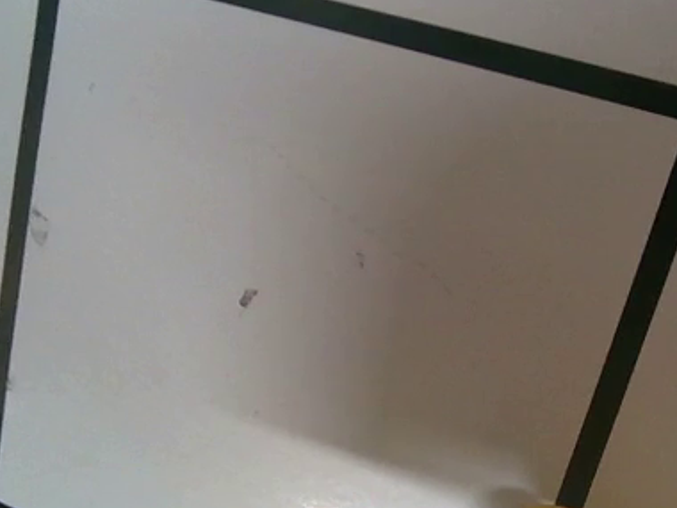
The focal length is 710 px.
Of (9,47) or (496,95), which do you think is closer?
(496,95)

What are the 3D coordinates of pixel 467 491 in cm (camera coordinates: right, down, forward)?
(1.9, 3.5, 10.2)

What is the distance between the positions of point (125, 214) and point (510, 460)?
0.072 meters

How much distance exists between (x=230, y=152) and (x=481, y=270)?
0.138ft

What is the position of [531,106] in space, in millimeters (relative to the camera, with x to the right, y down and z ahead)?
(26, -20, 92)

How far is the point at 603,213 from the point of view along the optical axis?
0.297 feet

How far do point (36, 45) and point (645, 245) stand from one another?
0.325 feet

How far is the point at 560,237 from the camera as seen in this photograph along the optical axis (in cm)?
9.3

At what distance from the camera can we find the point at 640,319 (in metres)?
0.090

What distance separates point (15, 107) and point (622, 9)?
96 mm

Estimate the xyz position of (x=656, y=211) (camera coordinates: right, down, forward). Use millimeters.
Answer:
(41, -6, 88)

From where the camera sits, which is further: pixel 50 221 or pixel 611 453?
pixel 50 221

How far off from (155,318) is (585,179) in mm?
71

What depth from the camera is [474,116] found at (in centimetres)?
9.5

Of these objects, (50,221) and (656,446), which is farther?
(50,221)

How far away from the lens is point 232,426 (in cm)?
11.6

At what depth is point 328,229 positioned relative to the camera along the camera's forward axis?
0.345 feet

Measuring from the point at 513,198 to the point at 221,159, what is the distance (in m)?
0.045

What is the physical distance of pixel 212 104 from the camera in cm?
11.0

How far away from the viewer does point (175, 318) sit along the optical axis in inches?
4.60

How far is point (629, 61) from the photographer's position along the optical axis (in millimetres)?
87
